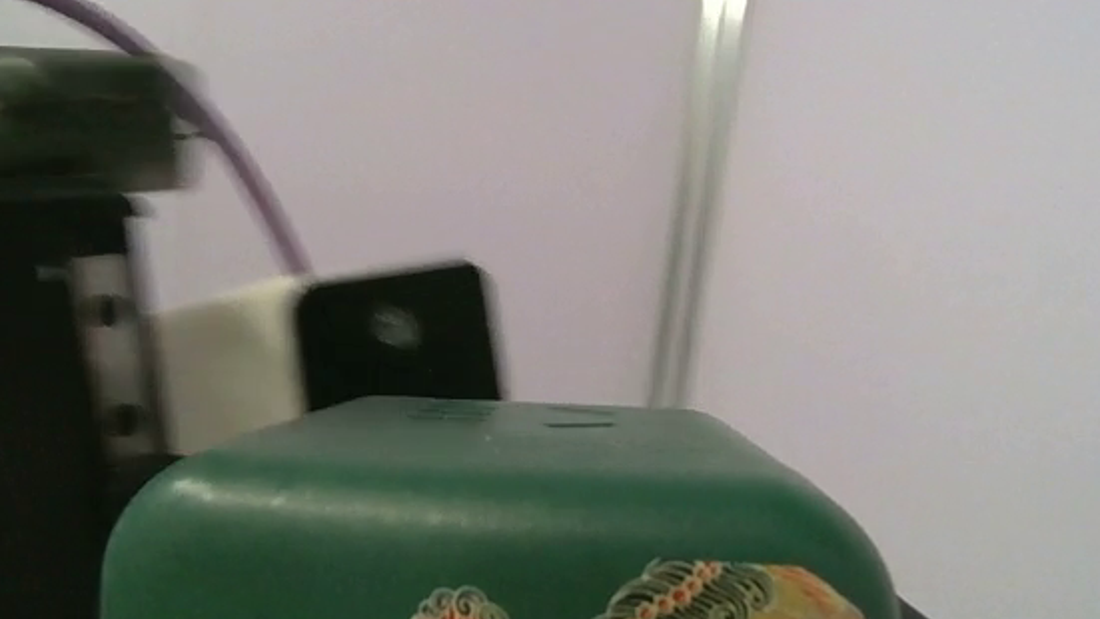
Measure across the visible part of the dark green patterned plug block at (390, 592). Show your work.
Actual span ~ 5.4 cm
Opposite edges: (104, 592), (891, 592)
Apparent span = 891 - 104 = 787 px
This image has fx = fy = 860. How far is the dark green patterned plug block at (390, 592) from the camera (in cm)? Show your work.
Distance = focal length * actual span / apparent span = 860 * 5.4 / 787 = 5.9 cm
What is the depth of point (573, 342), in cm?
75.7
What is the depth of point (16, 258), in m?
0.14
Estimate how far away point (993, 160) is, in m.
0.55
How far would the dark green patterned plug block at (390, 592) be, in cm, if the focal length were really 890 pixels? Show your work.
Distance = focal length * actual span / apparent span = 890 * 5.4 / 787 = 6.1 cm
